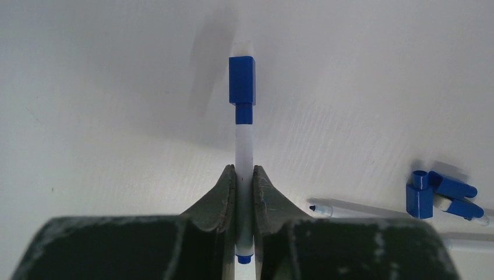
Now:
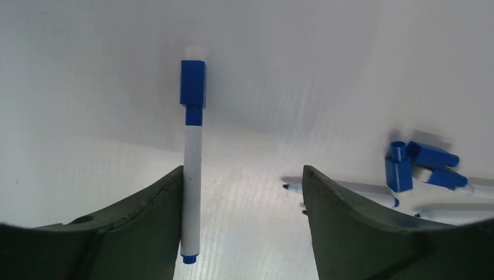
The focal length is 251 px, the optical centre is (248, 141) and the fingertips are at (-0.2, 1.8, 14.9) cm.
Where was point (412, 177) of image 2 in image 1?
[432, 205]
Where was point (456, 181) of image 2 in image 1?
[473, 212]
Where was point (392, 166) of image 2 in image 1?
[415, 194]
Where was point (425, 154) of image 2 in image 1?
[446, 184]
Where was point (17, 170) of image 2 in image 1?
[56, 178]
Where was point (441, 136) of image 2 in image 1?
[459, 168]
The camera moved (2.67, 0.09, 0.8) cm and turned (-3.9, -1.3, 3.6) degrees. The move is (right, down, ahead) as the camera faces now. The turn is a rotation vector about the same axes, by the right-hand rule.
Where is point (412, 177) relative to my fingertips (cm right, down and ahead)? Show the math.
Same point in image 1: (432, 205)
Lens distortion: small
Corrected for the turn = (432, 205) rotated by (3.9, 1.3, -3.6) degrees = (442, 176)
Disparity in x = 442 - 412 = 30 px
Pixels from centre = 442 - 248 = 194 px
Depth = (focal length * move right - pixels from centre * move ahead) / disparity = (251 * 2.67 - 194 * 0.8) / 30 = (670.17 - 155.2) / 30 = 514.97 / 30 = 17.2 cm
Right of the camera ≈ 11.4 cm
Down from the camera ≈ 2.5 cm
From the fingertips = (right, down, depth) - fingertips = (11.4, 2.5, 17.2) - (-0.2, 1.8, 14.9) = (11.6, 0.7, 2.3) cm
Between the fingers? no
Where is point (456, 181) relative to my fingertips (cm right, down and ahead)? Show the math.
Same point in image 1: (473, 212)
Lens distortion: small
Corrected for the turn = (473, 212) rotated by (3.9, 1.3, -3.6) degrees = (484, 181)
Disparity in x = 484 - 456 = 28 px
Pixels from centre = 484 - 248 = 236 px
Depth = (focal length * move right - pixels from centre * move ahead) / disparity = (251 * 2.67 - 236 * 0.8) / 28 = (670.17 - 188.8) / 28 = 481.37 / 28 = 17.2 cm
Right of the camera ≈ 14.4 cm
Down from the camera ≈ 2.8 cm
From the fingertips = (right, down, depth) - fingertips = (14.4, 2.8, 17.2) - (-0.2, 1.8, 14.9) = (14.6, 1.0, 2.3) cm
Between the fingers? no
